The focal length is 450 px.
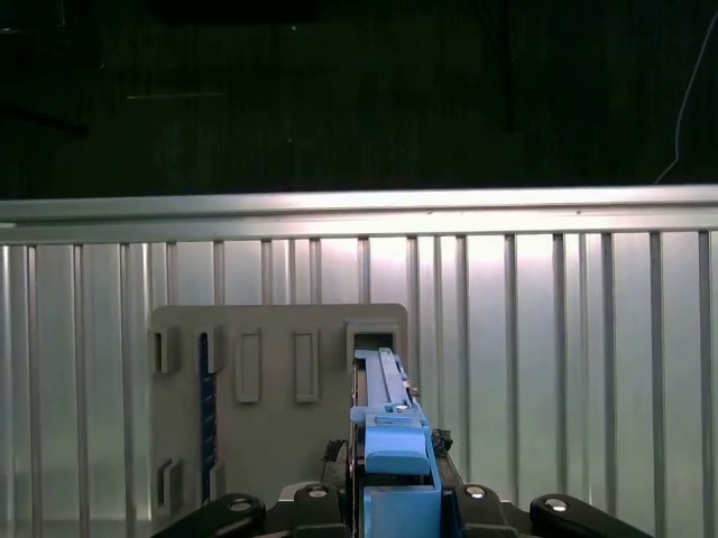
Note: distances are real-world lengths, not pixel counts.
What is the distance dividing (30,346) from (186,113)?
95.4 cm

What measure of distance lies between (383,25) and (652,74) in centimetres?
73.4

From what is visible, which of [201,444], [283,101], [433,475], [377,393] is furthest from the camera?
[283,101]

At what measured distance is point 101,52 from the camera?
1168mm

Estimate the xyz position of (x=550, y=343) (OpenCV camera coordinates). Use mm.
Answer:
(157, 56, 362)

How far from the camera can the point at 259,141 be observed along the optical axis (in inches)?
45.94

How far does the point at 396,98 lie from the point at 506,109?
0.955 ft

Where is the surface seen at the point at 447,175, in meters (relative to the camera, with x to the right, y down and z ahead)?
(0.235, -0.262, 1.166)

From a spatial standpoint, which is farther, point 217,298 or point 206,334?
point 217,298

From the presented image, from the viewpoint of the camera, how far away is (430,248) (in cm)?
36.3

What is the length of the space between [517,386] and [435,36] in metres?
1.076

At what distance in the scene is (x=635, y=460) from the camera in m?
0.360

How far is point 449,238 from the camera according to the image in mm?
363

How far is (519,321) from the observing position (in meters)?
0.362

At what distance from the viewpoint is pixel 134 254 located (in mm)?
364

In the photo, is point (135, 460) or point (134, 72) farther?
point (134, 72)

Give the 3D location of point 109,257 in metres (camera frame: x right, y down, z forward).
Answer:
(-0.205, -0.015, 0.364)

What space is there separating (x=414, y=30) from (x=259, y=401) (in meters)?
1.120

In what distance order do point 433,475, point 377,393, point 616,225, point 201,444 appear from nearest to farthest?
1. point 433,475
2. point 377,393
3. point 201,444
4. point 616,225

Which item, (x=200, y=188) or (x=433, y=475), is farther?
(x=200, y=188)

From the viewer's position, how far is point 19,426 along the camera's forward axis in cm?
36.6

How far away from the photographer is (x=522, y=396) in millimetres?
362

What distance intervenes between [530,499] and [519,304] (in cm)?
16.1
